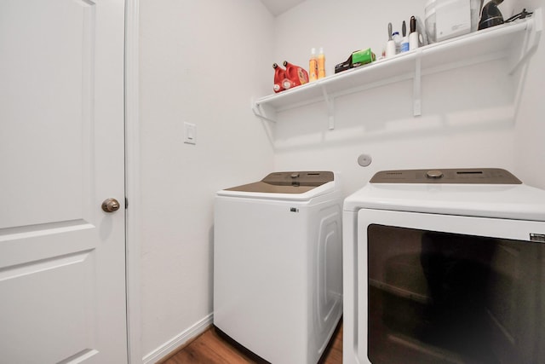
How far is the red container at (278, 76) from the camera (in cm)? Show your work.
Endpoints: (276, 63), (276, 93)
Physical size: about 25.9 cm
Apparent size = 93 - 63 = 30 px
Focal length: about 200 px
Depth = focal length * physical size / apparent size = 200 * 25.9 / 30 = 172.7 cm
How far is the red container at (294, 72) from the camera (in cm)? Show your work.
Endpoints: (291, 63), (291, 87)
Physical size: about 20.5 cm
Apparent size = 87 - 63 = 24 px
Depth = focal length * physical size / apparent size = 200 * 20.5 / 24 = 170.8 cm
